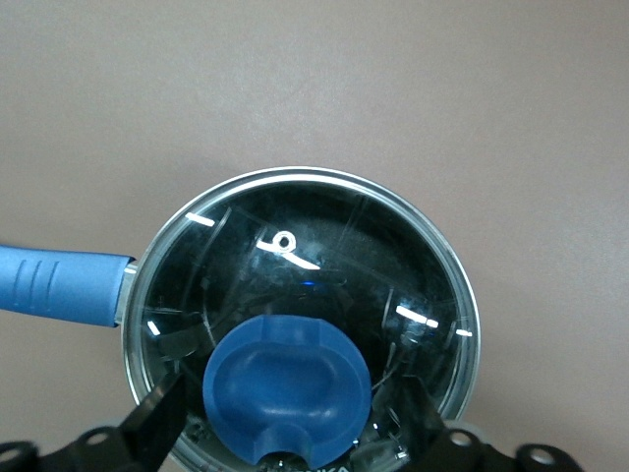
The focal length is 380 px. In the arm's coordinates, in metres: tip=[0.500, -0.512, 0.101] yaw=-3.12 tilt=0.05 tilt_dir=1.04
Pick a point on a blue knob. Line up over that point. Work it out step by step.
Blue knob: at (286, 386)
Spot straight below the gripper: (293, 384)
Error right in the image ~ 0.000 m
Error up in the image ~ 0.012 m
Image right, in the arm's axes = (cos(yaw), sin(yaw)) = (cos(-3.12), sin(-3.12)) = (-1.000, -0.022)
Image up, in the arm's axes = (-sin(yaw), cos(yaw)) = (0.022, -1.000)
Move = error right * image right + error up * image up = 0.000 * (-1.000, -0.022) + 0.012 * (0.022, -1.000) = (0.000, -0.012) m
Goal = tip + move = (0.500, -0.512) + (0.000, -0.012) = (0.500, -0.524) m
Distance to move = sqrt(0.000**2 + (-0.012)**2) = 0.012 m
Lined up before the move (within 0.02 m)? 0.012 < 0.02, so yes
